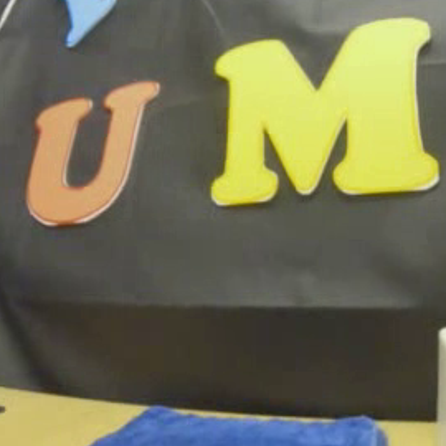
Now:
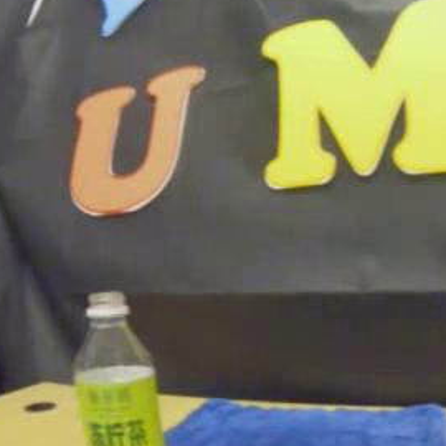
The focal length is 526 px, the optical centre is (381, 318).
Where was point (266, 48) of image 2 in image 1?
[219, 66]
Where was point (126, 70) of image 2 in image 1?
[86, 81]
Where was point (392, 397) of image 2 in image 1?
[325, 409]
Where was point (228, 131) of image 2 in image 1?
[179, 146]
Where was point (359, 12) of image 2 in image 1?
[309, 32]
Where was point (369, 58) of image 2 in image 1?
[315, 79]
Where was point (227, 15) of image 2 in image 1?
[185, 30]
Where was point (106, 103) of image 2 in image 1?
[65, 114]
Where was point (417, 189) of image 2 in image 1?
[354, 208]
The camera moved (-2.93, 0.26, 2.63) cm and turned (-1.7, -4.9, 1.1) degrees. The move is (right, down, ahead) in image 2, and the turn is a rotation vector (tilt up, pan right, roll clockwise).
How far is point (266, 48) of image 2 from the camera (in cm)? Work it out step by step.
In image 1: (219, 66)
Lens distortion: too large to triangulate
Estimated depth ≈ 76.0 cm
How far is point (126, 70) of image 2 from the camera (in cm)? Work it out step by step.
In image 1: (86, 81)
Lens distortion: too large to triangulate
Estimated depth ≈ 86.2 cm
